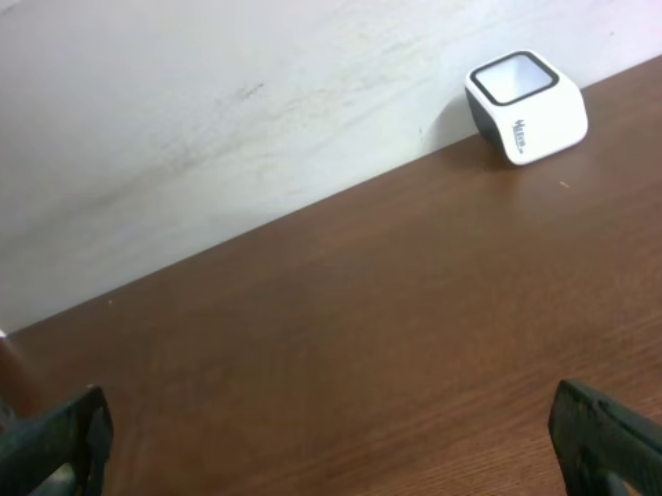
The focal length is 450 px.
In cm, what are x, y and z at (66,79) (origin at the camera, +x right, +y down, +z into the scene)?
(-32.4, -20.7, 54.7)

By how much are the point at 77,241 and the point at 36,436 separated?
2.182 ft

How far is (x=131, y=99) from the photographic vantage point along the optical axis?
1.850 ft

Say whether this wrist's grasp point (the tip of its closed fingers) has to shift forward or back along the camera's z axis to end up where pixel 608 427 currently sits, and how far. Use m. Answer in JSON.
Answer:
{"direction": "back", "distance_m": 0.021}

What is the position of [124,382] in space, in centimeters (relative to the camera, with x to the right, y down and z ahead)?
(-20.6, 13.5, 44.6)

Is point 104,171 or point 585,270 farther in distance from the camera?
point 104,171

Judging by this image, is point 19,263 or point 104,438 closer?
point 104,438

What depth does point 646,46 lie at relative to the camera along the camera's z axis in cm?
57.9

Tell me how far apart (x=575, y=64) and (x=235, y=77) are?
0.445m

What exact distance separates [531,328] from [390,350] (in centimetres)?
10.1

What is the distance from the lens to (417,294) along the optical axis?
383mm

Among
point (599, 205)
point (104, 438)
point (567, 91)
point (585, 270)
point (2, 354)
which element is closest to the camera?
point (104, 438)

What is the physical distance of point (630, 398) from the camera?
0.788 feet

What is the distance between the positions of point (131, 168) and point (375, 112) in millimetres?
338

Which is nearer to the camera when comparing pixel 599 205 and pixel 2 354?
pixel 599 205

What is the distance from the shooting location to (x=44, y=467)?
0.251 ft

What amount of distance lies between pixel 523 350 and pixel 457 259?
12.3 cm

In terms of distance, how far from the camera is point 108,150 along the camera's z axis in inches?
23.38

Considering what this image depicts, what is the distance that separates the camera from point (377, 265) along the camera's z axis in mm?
442

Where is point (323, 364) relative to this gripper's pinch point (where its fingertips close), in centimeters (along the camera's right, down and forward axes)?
(-0.6, 5.9, 26.1)

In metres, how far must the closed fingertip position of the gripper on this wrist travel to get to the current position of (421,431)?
0.203

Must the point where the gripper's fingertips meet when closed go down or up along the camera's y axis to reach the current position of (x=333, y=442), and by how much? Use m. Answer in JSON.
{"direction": "down", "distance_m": 0.094}

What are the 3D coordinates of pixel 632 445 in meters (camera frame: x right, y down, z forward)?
(0.047, 0.031, 0.068)

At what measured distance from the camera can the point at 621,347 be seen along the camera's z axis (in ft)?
0.875

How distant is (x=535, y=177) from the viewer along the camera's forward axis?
46.2cm

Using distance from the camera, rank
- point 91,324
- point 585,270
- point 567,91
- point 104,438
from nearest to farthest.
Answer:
1. point 104,438
2. point 585,270
3. point 567,91
4. point 91,324

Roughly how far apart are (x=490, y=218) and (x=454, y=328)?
148mm
